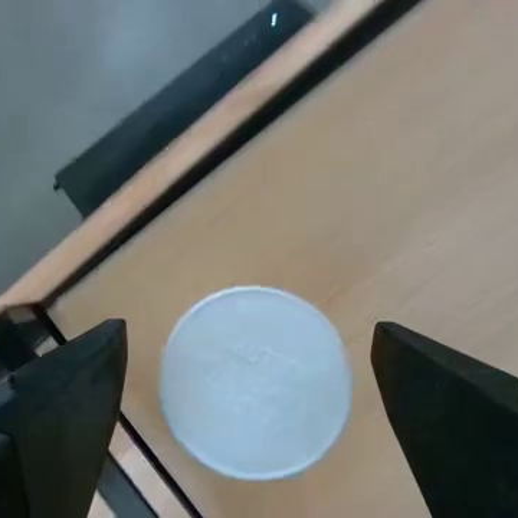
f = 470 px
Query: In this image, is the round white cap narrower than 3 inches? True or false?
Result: true
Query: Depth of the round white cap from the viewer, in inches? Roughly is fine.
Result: Around 4 inches.
